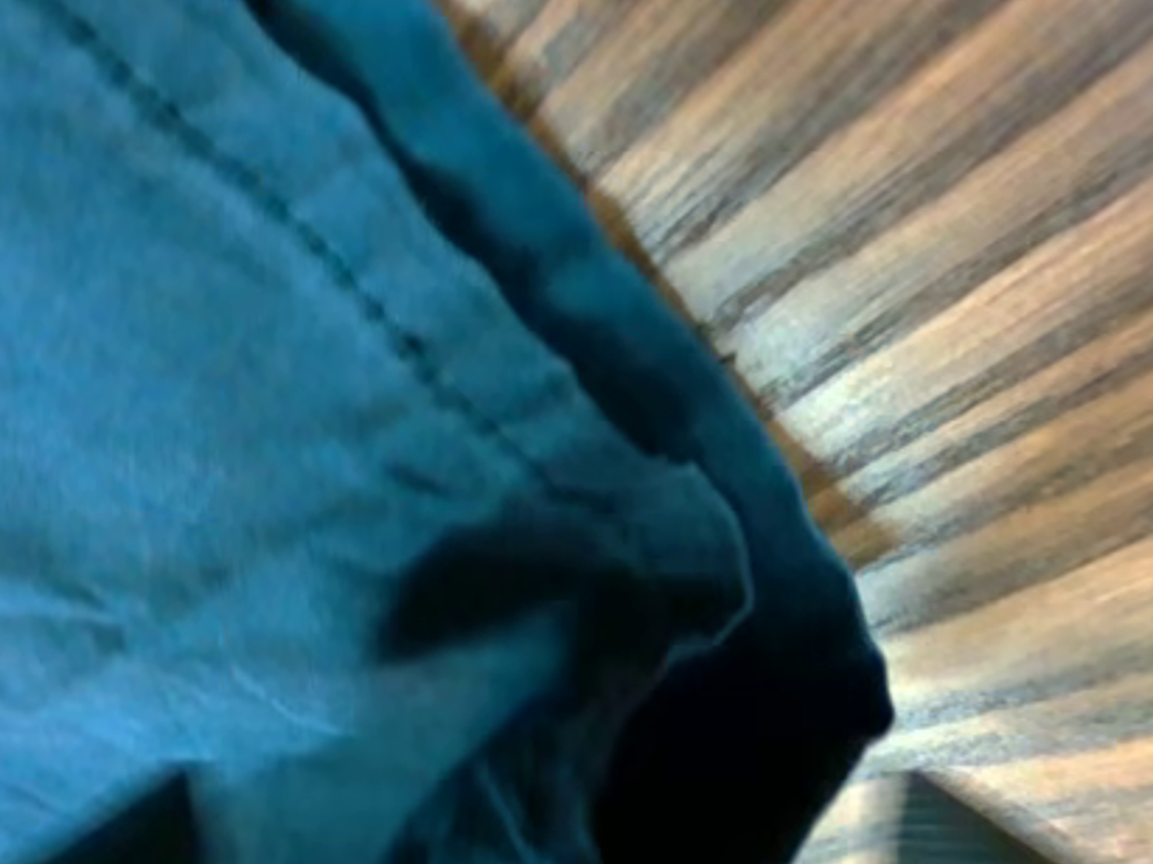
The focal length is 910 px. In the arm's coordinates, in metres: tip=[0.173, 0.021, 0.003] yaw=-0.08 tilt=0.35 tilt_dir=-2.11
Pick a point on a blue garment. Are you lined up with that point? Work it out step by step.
Blue garment: at (231, 467)
Spot straight below the gripper: (589, 688)
Offset right in the picture ≈ -0.035 m
Offset up in the picture ≈ 0.030 m
Picture right, in the arm's axes = (cos(yaw), sin(yaw)) = (cos(-0.08), sin(-0.08)) = (0.997, -0.080)
Picture up, in the arm's axes = (-sin(yaw), cos(yaw)) = (0.080, 0.997)
Move = offset right × picture right + offset up × picture up = -0.035 × (0.997, -0.080) + 0.030 × (0.080, 0.997) = (-0.032, 0.033) m
New position = tip + move = (0.173, 0.021) + (-0.032, 0.033) = (0.141, 0.054) m
Length of the move = √((-0.032)² + 0.033²) = 0.046 m
Lined up (within 0.02 m)? 0.046 ≥ 0.02, so no
